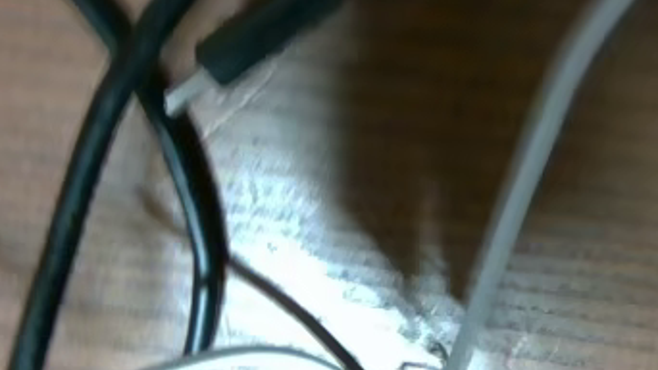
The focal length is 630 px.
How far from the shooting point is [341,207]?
10.8 cm

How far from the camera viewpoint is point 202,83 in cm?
10.6

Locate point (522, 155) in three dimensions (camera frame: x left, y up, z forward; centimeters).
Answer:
(-3.2, 0.5, 9.9)

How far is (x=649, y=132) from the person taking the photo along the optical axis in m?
0.094

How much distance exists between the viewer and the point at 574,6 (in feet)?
0.298

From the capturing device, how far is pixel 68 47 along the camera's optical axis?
0.108m

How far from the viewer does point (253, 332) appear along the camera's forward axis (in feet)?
0.392

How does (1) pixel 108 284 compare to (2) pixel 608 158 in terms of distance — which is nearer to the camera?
(2) pixel 608 158

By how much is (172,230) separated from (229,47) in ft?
0.114

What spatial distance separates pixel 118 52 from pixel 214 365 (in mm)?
59

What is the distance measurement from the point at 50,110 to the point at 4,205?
0.021m

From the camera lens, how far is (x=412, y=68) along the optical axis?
0.323 feet

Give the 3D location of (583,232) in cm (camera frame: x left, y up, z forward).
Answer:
(-4.3, -0.8, 10.1)

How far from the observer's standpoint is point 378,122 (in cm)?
10.2

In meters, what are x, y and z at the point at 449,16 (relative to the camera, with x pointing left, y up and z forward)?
(-0.019, 0.026, 0.095)

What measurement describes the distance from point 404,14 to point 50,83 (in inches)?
2.35

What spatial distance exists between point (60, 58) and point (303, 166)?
4.3 centimetres

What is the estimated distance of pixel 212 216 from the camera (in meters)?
0.113

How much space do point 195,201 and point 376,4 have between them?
4.5 cm

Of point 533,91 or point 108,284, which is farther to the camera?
point 108,284
